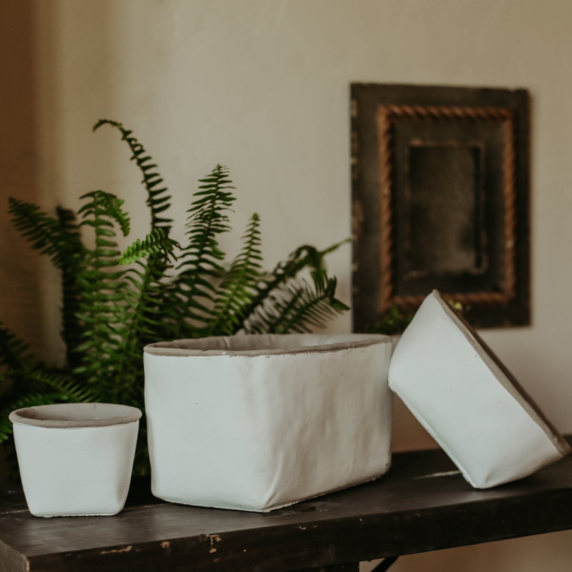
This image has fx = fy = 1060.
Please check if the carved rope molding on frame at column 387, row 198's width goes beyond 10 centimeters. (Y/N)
Y
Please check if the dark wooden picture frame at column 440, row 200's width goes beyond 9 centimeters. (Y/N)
Y
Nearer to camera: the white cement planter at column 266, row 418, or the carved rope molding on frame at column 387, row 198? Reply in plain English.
The white cement planter, by the look of it.
